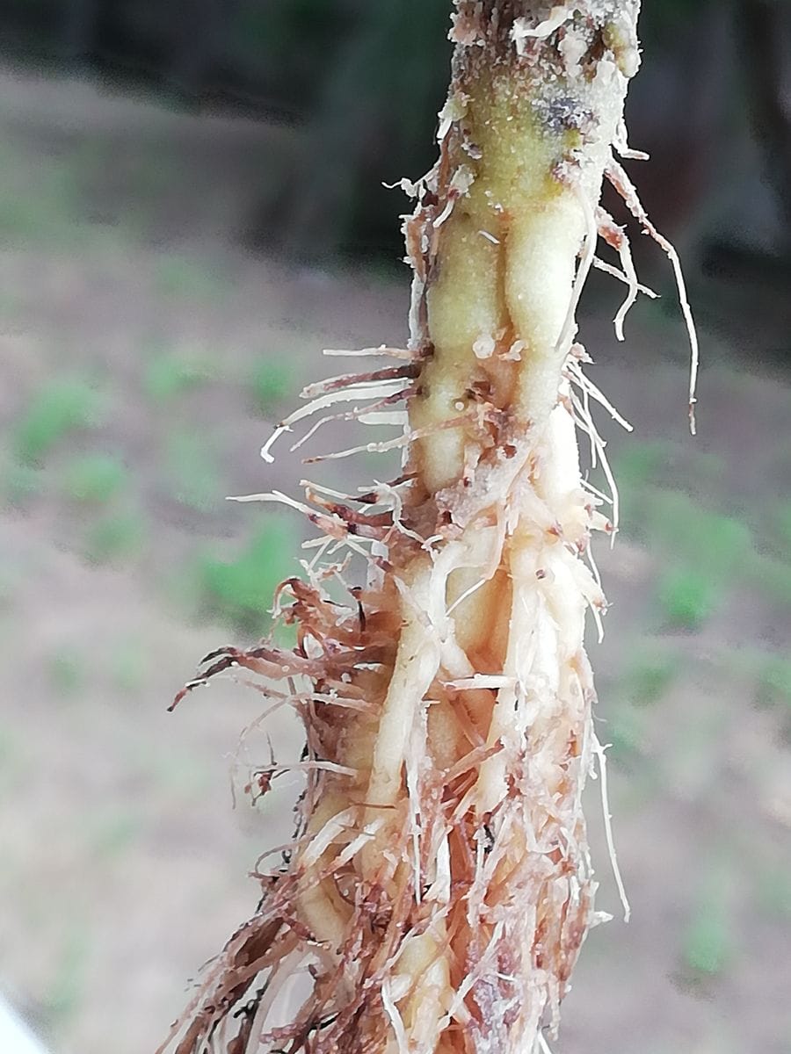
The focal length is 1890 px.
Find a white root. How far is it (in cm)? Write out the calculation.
Location: (677, 272)
Edge pixels: (613, 158), (696, 430)
Size in the image = √((696 − 613)² + (430 − 158)²) = 284 px
Real size ≈ 2.5 cm
Distance from the camera = focal length × real size / size in the image = 1890 × 2.5 / 284 = 16.6 cm
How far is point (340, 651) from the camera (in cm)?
17.2
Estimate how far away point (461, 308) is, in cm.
16.3
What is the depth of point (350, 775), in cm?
17.1
